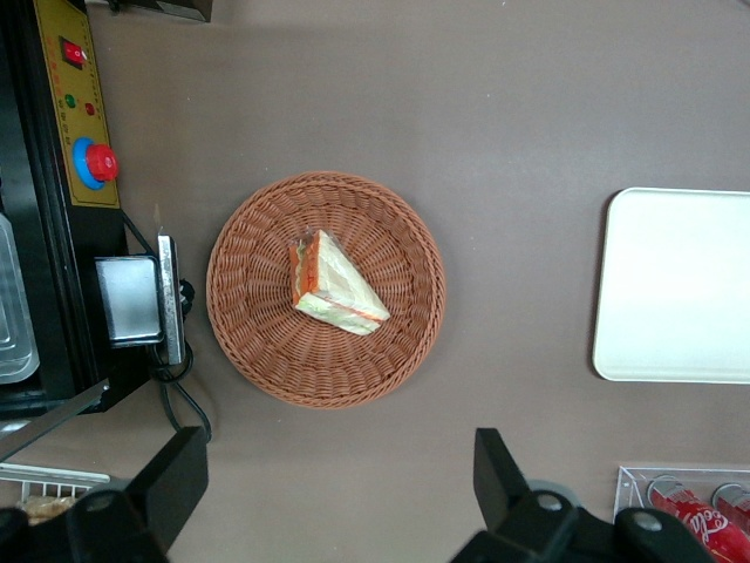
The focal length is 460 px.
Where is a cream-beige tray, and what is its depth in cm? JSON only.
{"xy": [680, 289], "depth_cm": 62.1}
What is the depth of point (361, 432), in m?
0.64
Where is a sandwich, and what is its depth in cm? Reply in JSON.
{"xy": [334, 282], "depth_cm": 50.1}
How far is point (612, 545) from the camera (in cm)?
9.6
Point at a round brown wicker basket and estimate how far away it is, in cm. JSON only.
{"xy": [259, 339], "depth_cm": 59.7}
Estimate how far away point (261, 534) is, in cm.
66.0
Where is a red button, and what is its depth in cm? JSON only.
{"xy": [94, 162], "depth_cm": 50.0}
